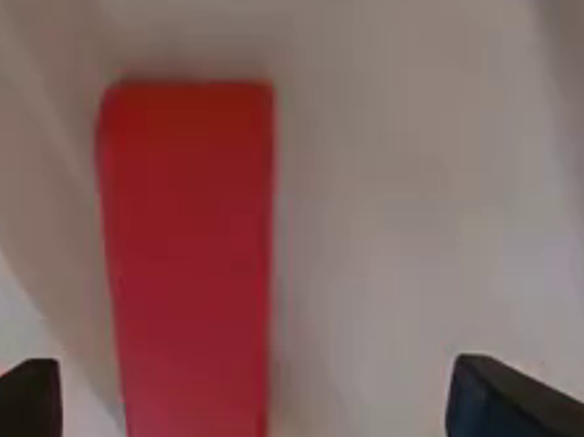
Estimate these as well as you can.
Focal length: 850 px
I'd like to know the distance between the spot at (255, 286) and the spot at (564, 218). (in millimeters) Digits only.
50
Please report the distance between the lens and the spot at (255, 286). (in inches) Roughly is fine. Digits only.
5
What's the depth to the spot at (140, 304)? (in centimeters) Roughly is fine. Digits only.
13
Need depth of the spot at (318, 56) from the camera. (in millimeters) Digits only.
125
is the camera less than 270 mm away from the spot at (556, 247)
yes
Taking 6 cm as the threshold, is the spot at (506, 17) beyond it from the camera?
yes
